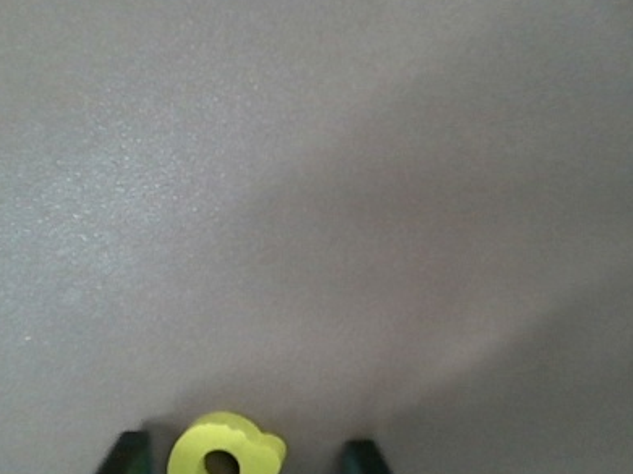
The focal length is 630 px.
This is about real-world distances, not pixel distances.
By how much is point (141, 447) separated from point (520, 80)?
0.403 ft

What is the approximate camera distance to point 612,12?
0.140 m

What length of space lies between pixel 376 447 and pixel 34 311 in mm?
92

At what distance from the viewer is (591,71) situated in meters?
0.142

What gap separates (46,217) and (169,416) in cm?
5.9

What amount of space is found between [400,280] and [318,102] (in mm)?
46

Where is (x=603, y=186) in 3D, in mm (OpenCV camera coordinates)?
(65, -11, 144)

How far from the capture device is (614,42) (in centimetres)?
14.1

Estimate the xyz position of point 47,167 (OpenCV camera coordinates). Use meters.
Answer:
(-0.067, -0.017, 0.154)

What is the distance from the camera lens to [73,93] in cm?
15.2

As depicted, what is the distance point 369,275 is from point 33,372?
0.090 meters

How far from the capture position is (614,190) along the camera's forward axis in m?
0.144

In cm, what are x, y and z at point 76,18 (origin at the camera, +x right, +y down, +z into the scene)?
(-5.8, -5.3, 15.0)

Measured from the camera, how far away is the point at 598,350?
0.147m

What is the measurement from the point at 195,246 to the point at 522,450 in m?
0.093

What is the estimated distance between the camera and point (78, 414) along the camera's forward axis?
159 mm

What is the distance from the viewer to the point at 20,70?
0.152m

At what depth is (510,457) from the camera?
151 millimetres
